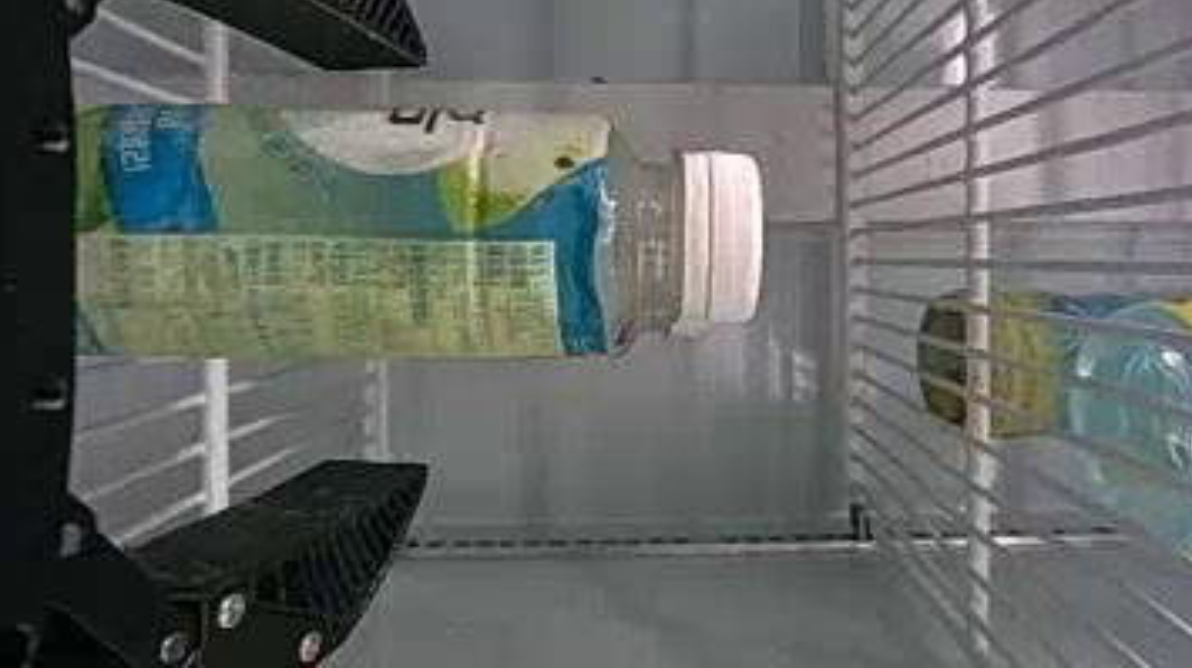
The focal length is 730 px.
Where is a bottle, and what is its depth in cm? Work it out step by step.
Location: (300, 233)
Edge pixels: (419, 109), (419, 354)
Size in pixels = 354 − 109 = 245 px
Actual size ≈ 5.3 cm
Depth = focal length × actual size / size in pixels = 730 × 5.3 / 245 = 15.8 cm
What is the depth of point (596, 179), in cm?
15.0
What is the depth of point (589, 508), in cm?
44.4
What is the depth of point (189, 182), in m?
0.147
